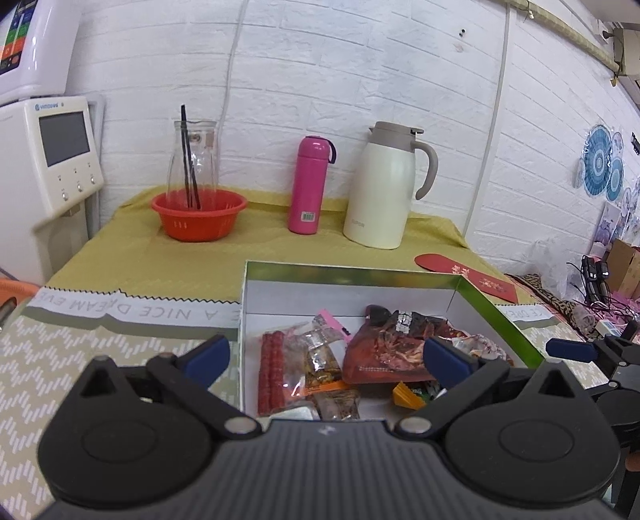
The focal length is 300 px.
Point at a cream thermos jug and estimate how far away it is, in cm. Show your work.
Position in the image: (383, 185)
Opposite edges: (354, 174), (423, 197)
Size in pixels = √((423 - 354)² + (197 - 174)²) = 73 px
True size ≈ 14.9 cm
Distance from the camera = focal length × true size / size in pixels = 300 × 14.9 / 73 = 61.2 cm
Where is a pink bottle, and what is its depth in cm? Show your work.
Position in the image: (310, 184)
Opposite edges: (303, 234), (320, 136)
Size in pixels = √((320 - 303)² + (234 - 136)²) = 99 px
True size ≈ 20.4 cm
Distance from the camera = focal length × true size / size in pixels = 300 × 20.4 / 99 = 61.8 cm
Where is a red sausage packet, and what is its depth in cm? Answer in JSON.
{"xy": [269, 369], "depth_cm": 22.3}
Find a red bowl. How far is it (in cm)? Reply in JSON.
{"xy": [198, 216], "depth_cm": 44.3}
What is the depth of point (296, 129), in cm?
59.2
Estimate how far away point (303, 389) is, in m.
0.213
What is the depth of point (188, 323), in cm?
30.0
